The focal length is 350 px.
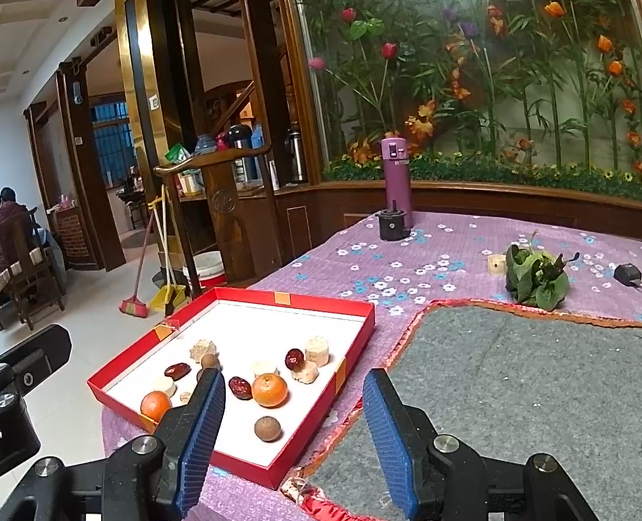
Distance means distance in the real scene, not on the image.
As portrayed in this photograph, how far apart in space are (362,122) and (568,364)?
1.547 metres

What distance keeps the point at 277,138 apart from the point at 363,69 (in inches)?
24.06

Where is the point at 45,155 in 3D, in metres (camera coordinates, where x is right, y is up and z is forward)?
(-3.776, 1.601, 3.550)

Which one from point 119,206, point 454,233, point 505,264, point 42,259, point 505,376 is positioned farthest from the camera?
point 119,206

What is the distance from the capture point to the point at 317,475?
227mm

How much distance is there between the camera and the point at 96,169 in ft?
10.451

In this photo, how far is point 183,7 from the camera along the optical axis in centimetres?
194.5

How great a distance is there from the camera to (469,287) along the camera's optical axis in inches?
20.69

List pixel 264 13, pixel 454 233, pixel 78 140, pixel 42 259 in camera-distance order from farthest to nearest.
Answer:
pixel 78 140, pixel 42 259, pixel 264 13, pixel 454 233

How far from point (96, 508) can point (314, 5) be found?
1994 millimetres

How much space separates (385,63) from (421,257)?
1.219 meters

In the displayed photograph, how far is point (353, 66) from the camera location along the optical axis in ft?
4.993

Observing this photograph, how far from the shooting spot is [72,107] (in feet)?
9.162

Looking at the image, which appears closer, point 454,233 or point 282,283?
point 282,283

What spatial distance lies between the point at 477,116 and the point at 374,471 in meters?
1.546

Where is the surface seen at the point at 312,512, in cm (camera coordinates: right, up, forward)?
(-0.2, -17.5, 19.6)

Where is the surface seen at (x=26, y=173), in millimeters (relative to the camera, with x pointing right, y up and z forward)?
(-4084, 1362, 3450)

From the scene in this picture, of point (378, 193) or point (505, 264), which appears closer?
point (505, 264)

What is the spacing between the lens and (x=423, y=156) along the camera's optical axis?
5.094 feet

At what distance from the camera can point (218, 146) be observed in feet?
6.885

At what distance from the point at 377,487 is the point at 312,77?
1.800 meters

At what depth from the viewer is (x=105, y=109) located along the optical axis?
14.454 ft

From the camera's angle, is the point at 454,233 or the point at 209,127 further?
the point at 209,127
